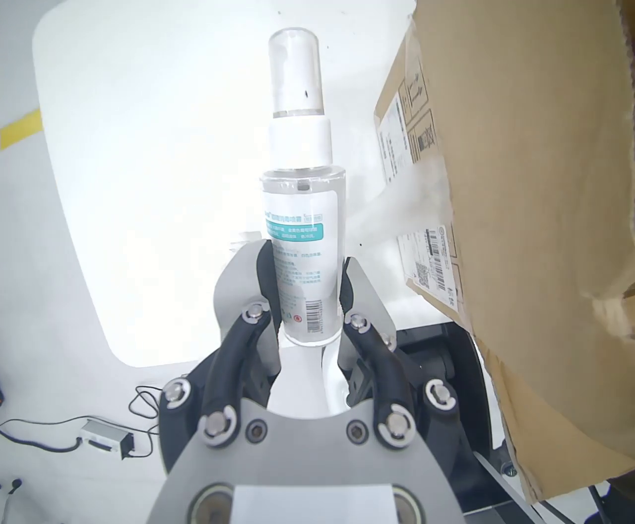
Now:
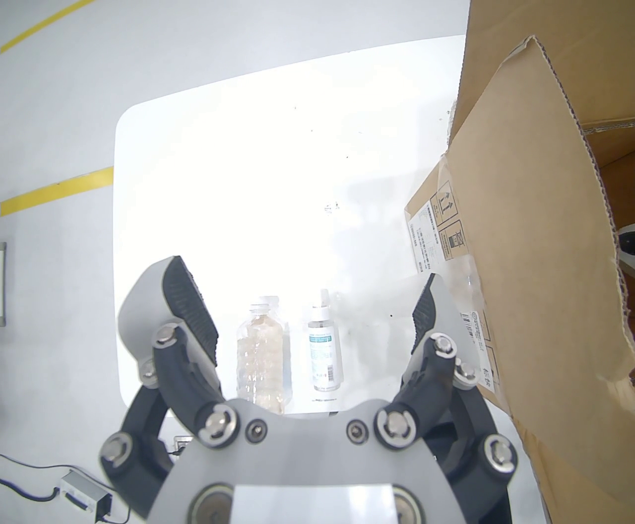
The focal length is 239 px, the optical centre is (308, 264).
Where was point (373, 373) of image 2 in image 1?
hidden
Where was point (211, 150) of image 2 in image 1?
[150, 52]
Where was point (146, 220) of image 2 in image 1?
[88, 156]
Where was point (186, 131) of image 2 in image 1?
[115, 32]
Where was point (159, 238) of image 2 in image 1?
[108, 176]
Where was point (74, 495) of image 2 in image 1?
[96, 440]
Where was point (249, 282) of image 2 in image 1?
[225, 218]
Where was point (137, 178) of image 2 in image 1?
[66, 104]
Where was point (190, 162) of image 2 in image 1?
[126, 72]
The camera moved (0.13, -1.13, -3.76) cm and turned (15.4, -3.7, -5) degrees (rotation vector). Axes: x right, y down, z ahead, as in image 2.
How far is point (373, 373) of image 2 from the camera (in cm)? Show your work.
In image 1: hidden, so can't triangulate
Depth by eye ≈ 35.1 cm
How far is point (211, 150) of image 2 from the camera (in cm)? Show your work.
In image 1: (150, 52)
Lens distortion: too large to triangulate
Depth by eye ≈ 42.4 cm
